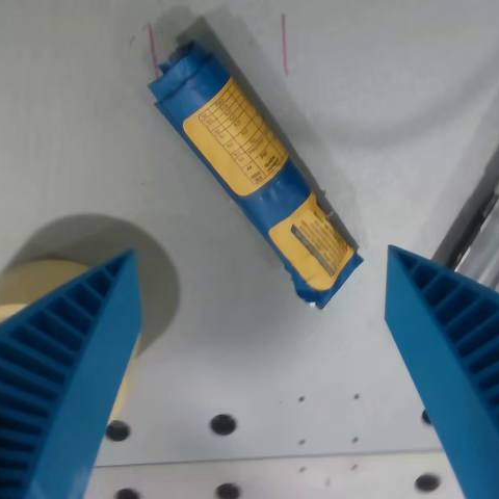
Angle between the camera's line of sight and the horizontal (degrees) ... 65
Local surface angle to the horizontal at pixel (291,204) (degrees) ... 10
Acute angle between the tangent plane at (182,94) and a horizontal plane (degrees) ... 21
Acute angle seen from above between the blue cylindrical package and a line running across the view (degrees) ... 55
